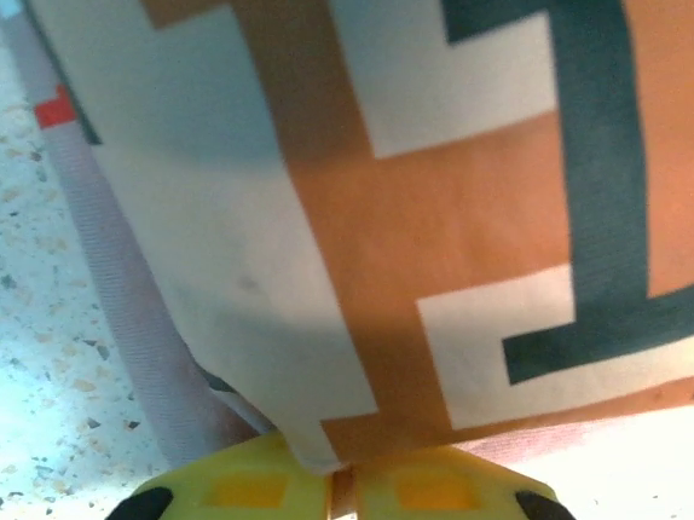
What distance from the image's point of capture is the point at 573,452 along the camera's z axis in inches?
4.09

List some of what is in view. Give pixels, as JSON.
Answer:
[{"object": "printed cloth", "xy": [433, 220]}]

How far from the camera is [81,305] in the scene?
8.9 centimetres

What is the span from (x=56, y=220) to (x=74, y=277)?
1.1 cm

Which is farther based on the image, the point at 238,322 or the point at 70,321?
the point at 70,321

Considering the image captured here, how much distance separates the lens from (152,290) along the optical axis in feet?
0.283

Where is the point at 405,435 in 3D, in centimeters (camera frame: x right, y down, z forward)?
(0.8, 2.5, 6.6)

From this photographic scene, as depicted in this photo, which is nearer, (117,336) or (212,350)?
(212,350)

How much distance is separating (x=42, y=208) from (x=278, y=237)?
2.21 inches

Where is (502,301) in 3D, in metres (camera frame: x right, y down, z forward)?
(0.019, 0.005, 0.058)

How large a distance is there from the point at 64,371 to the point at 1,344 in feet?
0.043

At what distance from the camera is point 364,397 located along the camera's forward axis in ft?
0.208

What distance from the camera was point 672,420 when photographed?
0.103 m

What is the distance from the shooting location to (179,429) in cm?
9.5

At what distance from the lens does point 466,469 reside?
0.069 metres

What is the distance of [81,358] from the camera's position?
9.2 cm

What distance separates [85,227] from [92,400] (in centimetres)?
3.6

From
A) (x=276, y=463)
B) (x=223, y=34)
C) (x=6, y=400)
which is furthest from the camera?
(x=6, y=400)
